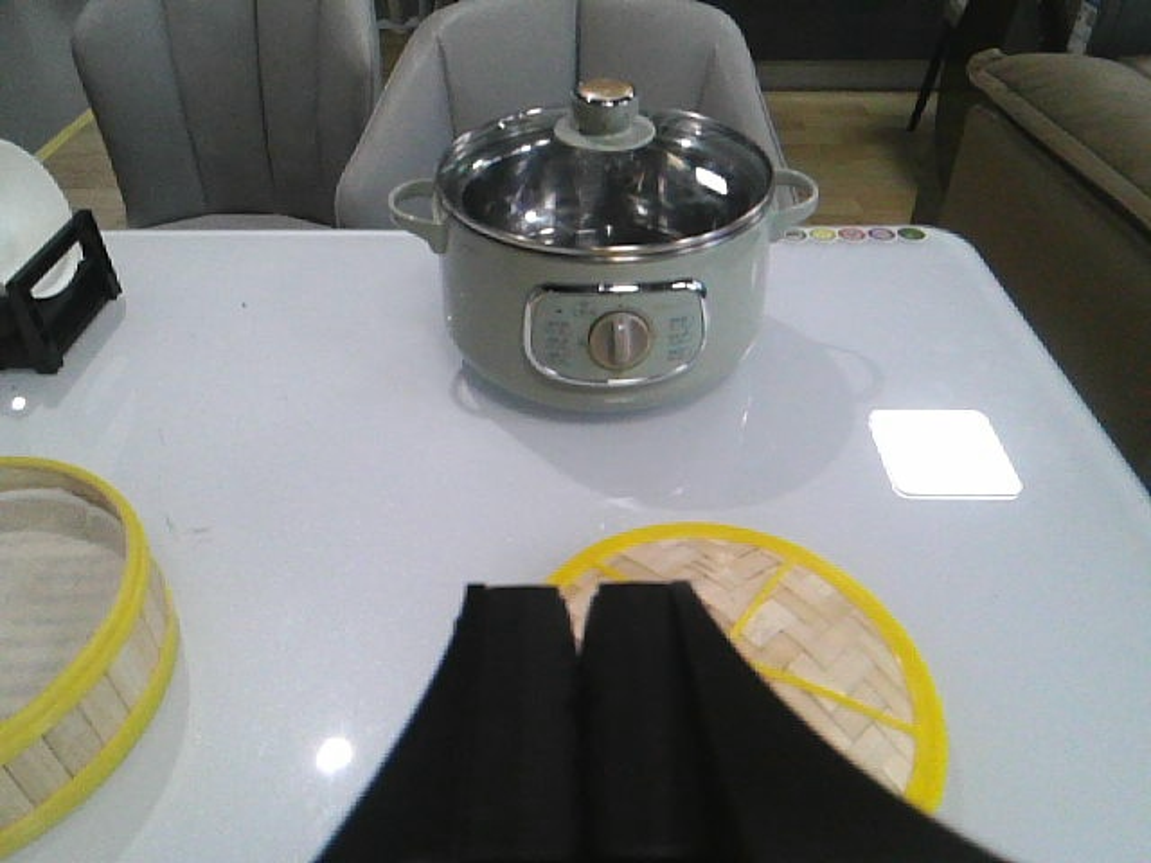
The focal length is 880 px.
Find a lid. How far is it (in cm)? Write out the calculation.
Position in the image: (597, 178)
Opposite edges: (446, 154), (770, 184)
Span in the image = √((770 − 446)² + (184 − 154)²) = 325 px
True span ≈ 23.0 cm
Depth = focal length × true span / span in the image = 880 × 23.0 / 325 = 62.3 cm
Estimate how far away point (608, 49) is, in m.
0.93
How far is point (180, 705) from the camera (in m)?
0.46
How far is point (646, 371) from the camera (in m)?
0.58
